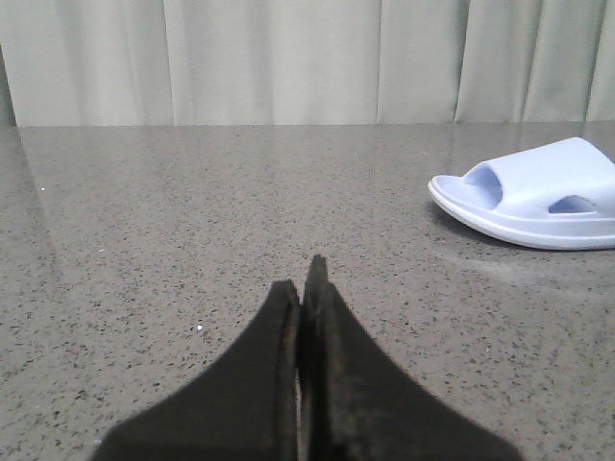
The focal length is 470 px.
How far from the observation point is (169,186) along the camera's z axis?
19.23 inches

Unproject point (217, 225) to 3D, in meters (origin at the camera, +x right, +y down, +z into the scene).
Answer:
(-0.076, 0.013, 0.396)

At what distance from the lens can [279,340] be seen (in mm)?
89

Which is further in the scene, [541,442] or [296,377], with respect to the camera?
[541,442]

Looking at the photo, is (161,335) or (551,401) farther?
(161,335)

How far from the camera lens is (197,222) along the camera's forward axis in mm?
401

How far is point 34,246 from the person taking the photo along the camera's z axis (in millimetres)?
366

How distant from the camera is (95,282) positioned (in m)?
0.313

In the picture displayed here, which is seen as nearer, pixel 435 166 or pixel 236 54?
pixel 435 166

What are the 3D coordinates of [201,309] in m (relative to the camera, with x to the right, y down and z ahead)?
(-0.064, 0.060, 0.282)

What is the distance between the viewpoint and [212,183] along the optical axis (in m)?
0.495

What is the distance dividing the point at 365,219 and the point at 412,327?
0.494 ft

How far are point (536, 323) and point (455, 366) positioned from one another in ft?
0.212

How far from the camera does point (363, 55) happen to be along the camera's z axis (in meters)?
0.697

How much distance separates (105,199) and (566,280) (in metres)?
0.398

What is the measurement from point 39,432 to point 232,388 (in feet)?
0.593

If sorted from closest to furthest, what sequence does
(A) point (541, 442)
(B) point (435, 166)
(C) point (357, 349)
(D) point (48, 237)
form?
(C) point (357, 349)
(A) point (541, 442)
(D) point (48, 237)
(B) point (435, 166)

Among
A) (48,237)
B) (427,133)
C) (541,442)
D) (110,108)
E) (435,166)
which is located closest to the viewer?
(541,442)

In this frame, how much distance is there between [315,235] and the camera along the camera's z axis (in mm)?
373

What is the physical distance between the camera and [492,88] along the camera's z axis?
703mm

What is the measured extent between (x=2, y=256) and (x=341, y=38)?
522mm

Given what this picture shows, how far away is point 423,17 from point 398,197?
1.154ft

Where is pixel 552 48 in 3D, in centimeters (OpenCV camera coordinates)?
(35.1, -23.1, 68.3)
